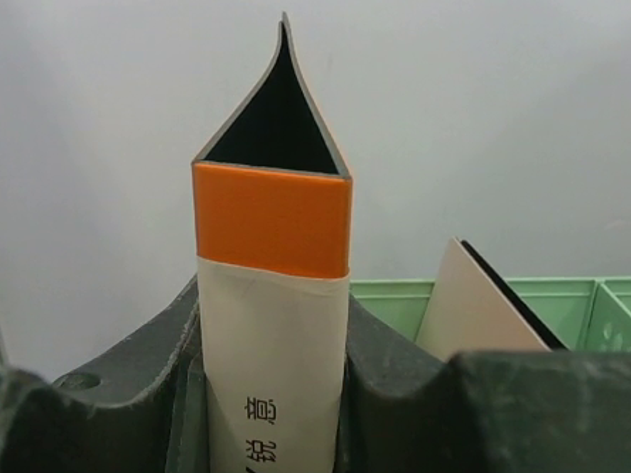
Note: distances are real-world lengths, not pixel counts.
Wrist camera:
**Give an estimate of the distance between pixel (x=367, y=259) and pixel (x=395, y=74). Spell it out.**
one hundred eighty-eight millimetres

**is pixel (x=324, y=347) behind pixel (x=83, y=172) depth-wise**
no

**Is pixel (x=367, y=259) in front of pixel (x=395, y=74), as seen from the camera?**
no

**How far does pixel (x=441, y=289) sit from pixel (x=324, y=347)? Spell it out.**
two hundred sixty millimetres

**I need to know: is pixel (x=114, y=358) over 40 millimetres from the camera?**
yes

**What's the distance to pixel (x=441, y=289) from the camera position? Spell it out.**
three hundred thirty-five millimetres

**Along the viewing direction, how far away is pixel (x=175, y=426)? Spell it out.**
sixty-nine millimetres

